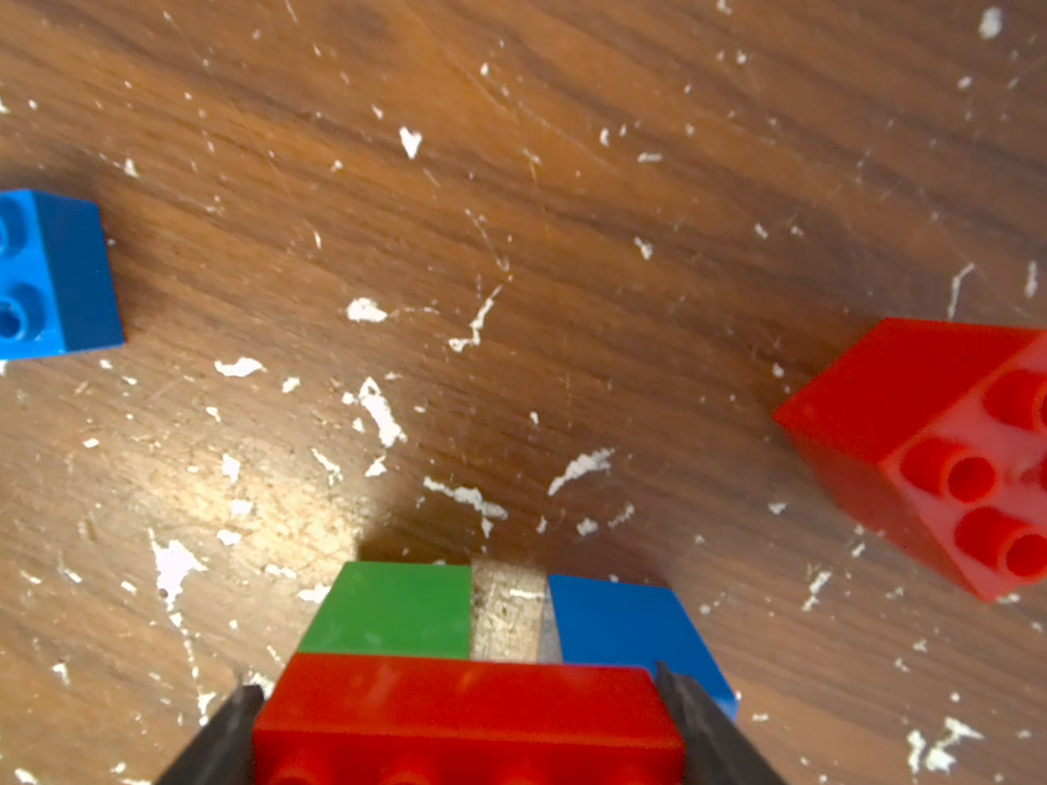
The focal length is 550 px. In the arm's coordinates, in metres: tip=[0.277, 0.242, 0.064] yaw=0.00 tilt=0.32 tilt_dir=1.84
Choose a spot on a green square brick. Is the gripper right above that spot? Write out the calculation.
Green square brick: at (396, 610)
Going straight down, the gripper lands at: (449, 718)
Gap right in the picture ≈ -0.012 m
Gap up in the picture ≈ 0.009 m
Picture right, in the arm's axes = (cos(yaw), sin(yaw)) = (cos(0.00), sin(0.00)) = (1.000, 0.000)
Picture up, in the arm's axes = (-sin(yaw), cos(yaw)) = (0.000, 1.000)
Move = gap right × picture right + gap up × picture up = -0.012 × (1.000, 0.000) + 0.009 × (0.000, 1.000) = (-0.012, 0.009) m
Target = tip + move = (0.277, 0.242) + (-0.012, 0.009) = (0.265, 0.251) m
Length of the move = √((-0.012)² + 0.009²) = 0.015 m
Lined up (within 0.02 m)? 0.015 < 0.02, so yes
